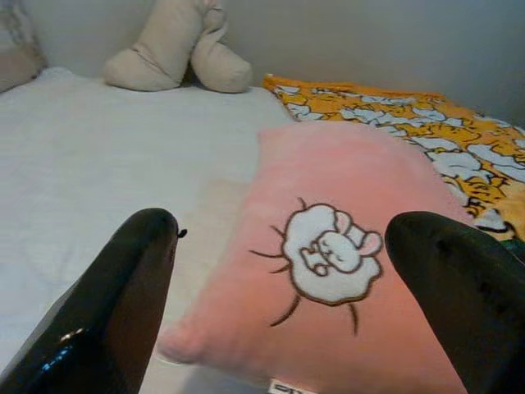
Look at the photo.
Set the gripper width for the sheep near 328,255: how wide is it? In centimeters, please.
6.9 centimeters.
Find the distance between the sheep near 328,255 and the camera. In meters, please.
0.229 meters.
